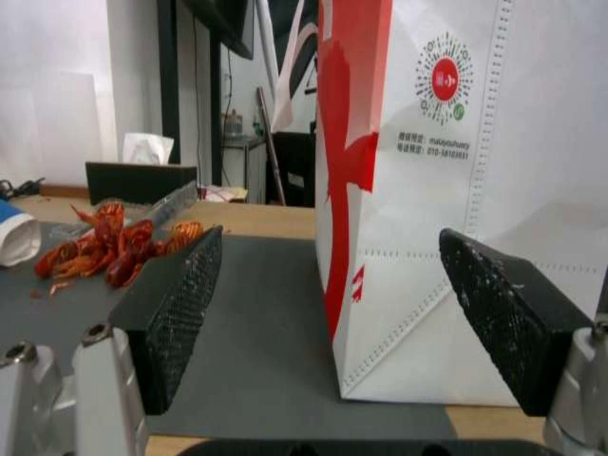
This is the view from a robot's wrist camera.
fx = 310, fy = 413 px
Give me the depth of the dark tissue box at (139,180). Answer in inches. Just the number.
28.9

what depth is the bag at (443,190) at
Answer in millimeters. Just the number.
228

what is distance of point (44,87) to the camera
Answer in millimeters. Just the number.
746

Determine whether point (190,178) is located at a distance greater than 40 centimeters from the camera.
Yes

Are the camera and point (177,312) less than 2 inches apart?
No

